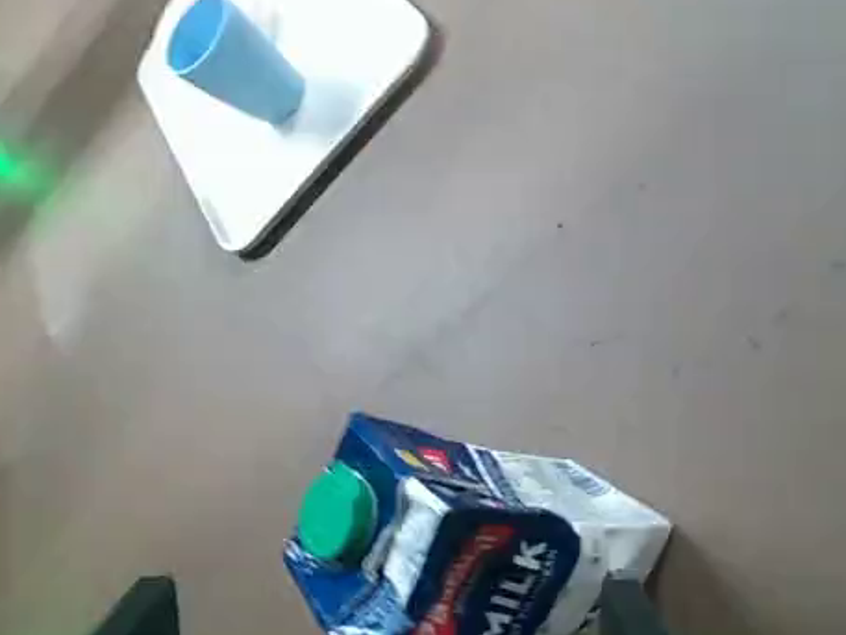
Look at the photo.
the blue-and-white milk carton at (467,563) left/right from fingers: 0.020 m right
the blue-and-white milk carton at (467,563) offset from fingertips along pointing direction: 0.083 m
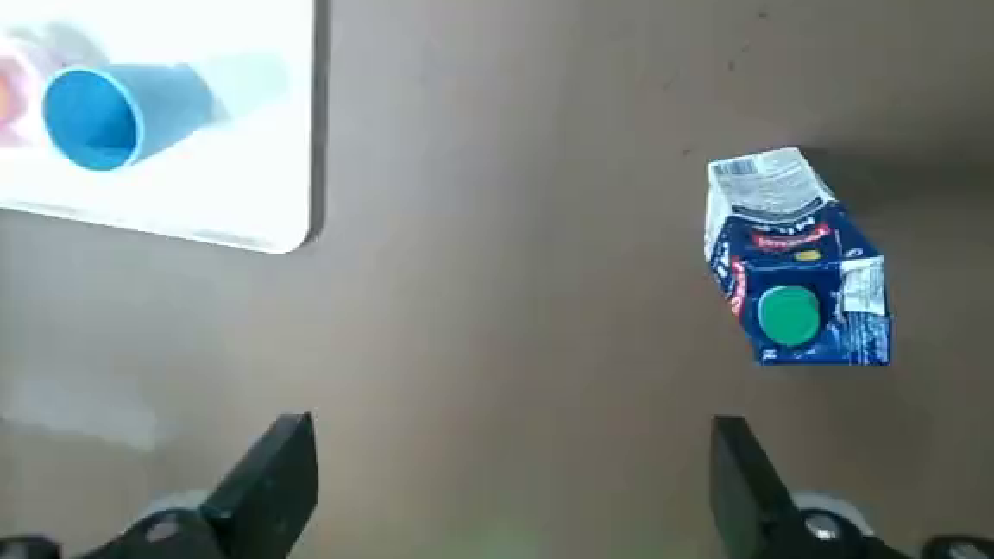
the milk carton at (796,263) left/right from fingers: 0.138 m right
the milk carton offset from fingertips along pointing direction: 0.205 m
